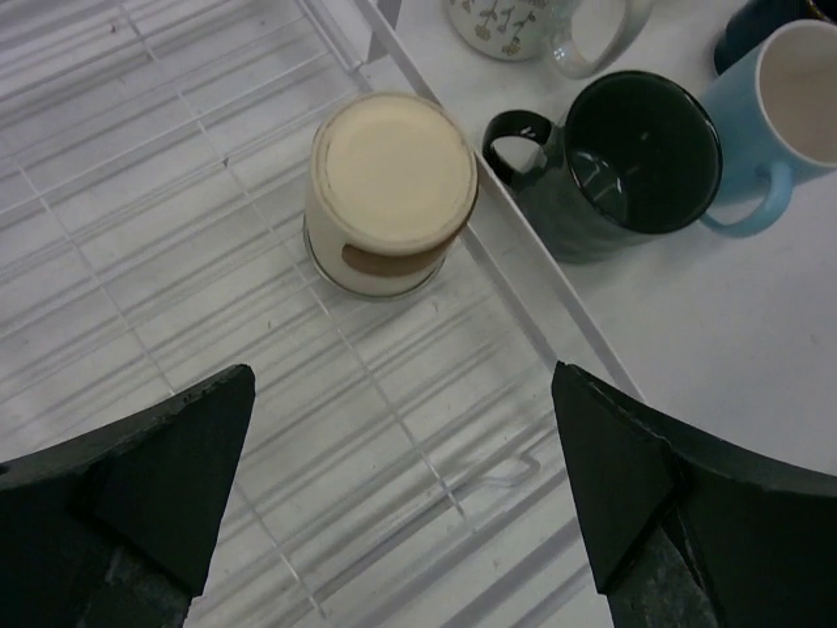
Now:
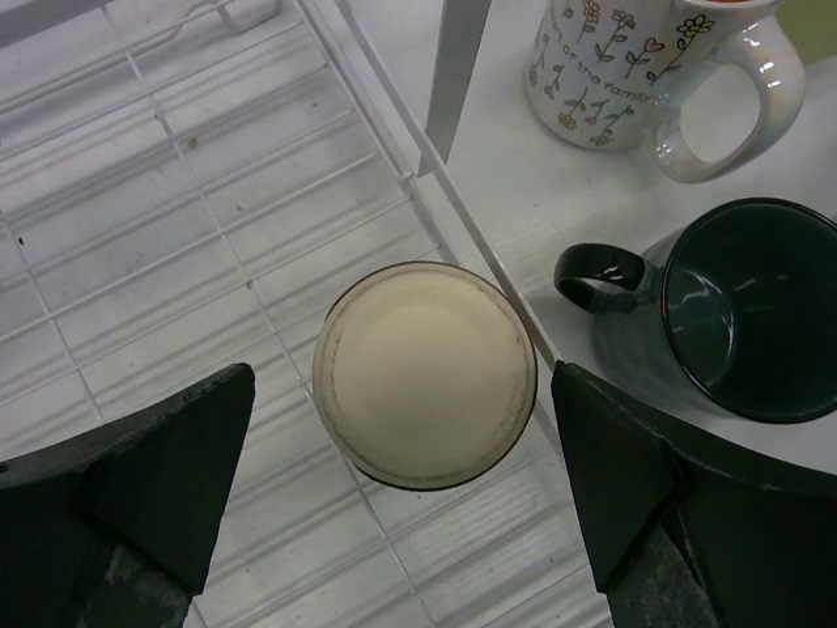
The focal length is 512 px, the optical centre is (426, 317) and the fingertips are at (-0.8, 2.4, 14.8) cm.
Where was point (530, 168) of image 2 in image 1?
[454, 77]
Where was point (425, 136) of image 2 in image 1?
[378, 9]
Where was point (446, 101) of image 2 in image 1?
out of view
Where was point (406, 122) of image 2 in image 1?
[357, 3]
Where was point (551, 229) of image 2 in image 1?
[475, 128]
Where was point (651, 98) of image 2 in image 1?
[548, 5]
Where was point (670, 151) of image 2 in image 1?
[564, 54]
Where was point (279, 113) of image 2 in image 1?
[231, 29]
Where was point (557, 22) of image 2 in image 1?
out of view
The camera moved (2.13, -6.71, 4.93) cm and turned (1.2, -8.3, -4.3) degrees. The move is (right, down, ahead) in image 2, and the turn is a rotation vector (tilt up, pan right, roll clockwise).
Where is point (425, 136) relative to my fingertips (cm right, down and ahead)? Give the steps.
Match in image 1: (378, 9)
Lens distortion: small
Corrected for the turn = (378, 9) rotated by (-1.2, 8.3, 4.3) degrees = (475, 23)
Shift in y = 23 − 136 = -113 px
Pixels from centre = 23 − 317 = -294 px
Depth = (focal length × move down − pixels from centre × move ahead) / shift = (512 × (-6.71) − (-294) × 4.93) / (-113) = (-3435.52 − (-1449.42)) / (-113) = -1986.1 / (-113) = 17.6 cm
Right of the camera = (x − centre x) × depth / focal length = (425 − 426) × 17.6 / 512 = 0.0 cm
Down from the camera = (y − centre y) × depth / focal length = (136 − 317) × 17.6 / 512 = -6.2 cm
Offset = (right, down, depth) − fingertips = (0.0, -6.2, 17.6) − (-0.8, 2.4, 14.8) = (0.8, -8.6, 2.8) cm
If I closed now, would that point be between the fingertips? no
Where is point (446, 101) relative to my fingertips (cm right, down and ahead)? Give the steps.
Match in image 1: out of view, so can't triangulate
Depth by eye ≈ 15.9 cm
Right of the camera = (x − centre x) × depth / focal length = (446 − 426) × 15.9 / 512 = 0.6 cm
Down from the camera = (y − centre y) × depth / focal length = (101 − 317) × 15.9 / 512 = -6.7 cm
Offset = (right, down, depth) − fingertips = (0.6, -6.7, 15.9) − (-0.8, 2.4, 14.8) = (1.4, -9.1, 1.1) cm
If I closed now, would that point be between the fingertips? no
